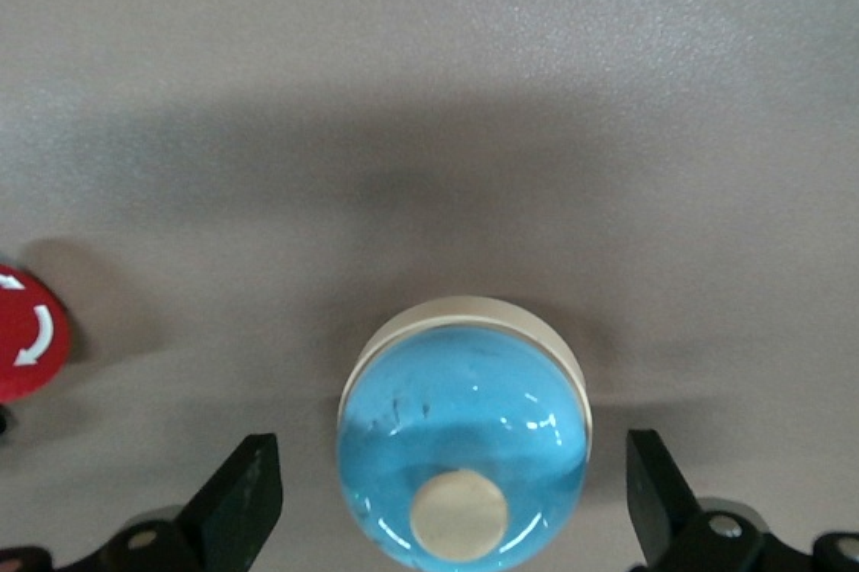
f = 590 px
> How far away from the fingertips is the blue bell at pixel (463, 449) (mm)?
about 46 millimetres
